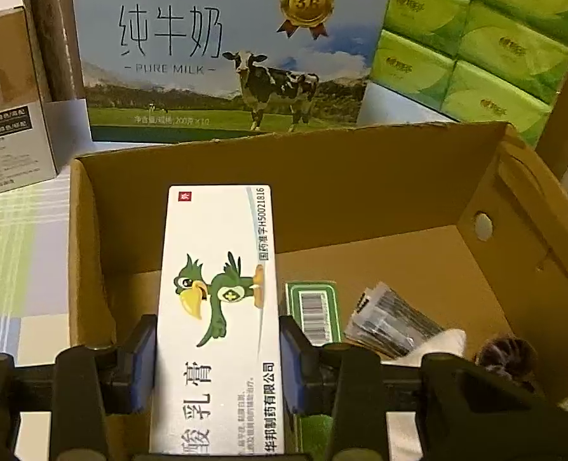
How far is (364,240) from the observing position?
0.416 metres

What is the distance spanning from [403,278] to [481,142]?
13.1 centimetres

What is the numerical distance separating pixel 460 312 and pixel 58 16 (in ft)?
4.002

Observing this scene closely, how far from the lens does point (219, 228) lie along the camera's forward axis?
158 mm

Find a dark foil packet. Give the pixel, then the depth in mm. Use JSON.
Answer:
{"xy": [391, 322], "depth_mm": 340}

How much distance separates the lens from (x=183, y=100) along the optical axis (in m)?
0.425

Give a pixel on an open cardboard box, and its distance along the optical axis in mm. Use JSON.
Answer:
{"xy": [295, 182], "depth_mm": 330}

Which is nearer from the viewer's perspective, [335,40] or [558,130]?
[335,40]

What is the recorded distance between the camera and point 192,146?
0.914 feet

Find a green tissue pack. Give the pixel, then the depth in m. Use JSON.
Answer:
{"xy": [480, 11], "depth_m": 0.454}

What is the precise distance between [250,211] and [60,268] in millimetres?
257

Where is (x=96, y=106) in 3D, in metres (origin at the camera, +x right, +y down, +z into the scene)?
(-0.178, -0.119, 0.418)

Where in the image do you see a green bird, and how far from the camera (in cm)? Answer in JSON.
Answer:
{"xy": [216, 309], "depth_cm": 14.3}

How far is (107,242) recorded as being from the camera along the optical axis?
31.8 cm

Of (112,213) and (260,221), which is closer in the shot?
(260,221)

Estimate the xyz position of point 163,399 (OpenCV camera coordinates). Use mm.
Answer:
(-33, 49, 126)

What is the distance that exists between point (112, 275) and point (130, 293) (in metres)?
0.020

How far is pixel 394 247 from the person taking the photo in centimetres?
41.7

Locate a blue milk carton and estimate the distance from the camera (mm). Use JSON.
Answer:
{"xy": [226, 36], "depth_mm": 380}

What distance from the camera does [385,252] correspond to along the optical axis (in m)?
0.413

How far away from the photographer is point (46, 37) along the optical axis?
1132 mm

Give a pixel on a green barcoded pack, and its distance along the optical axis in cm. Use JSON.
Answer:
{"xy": [314, 309], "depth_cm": 26.2}

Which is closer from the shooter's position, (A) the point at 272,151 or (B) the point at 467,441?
(B) the point at 467,441
